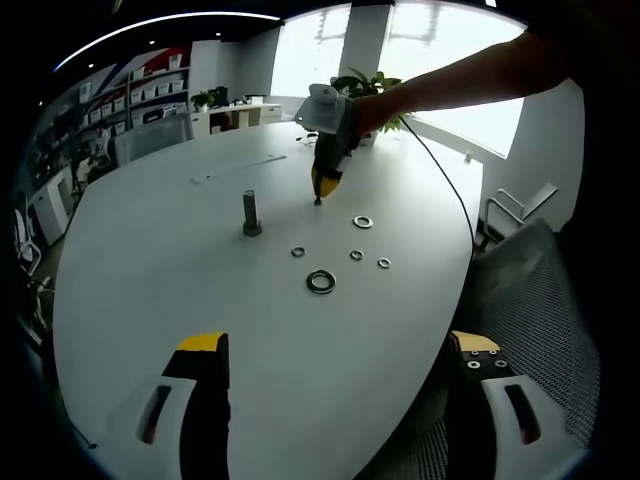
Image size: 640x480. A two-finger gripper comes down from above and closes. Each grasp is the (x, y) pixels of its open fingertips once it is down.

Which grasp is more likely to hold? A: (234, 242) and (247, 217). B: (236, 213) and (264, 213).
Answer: B

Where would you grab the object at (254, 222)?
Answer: [[241, 217], [259, 205]]

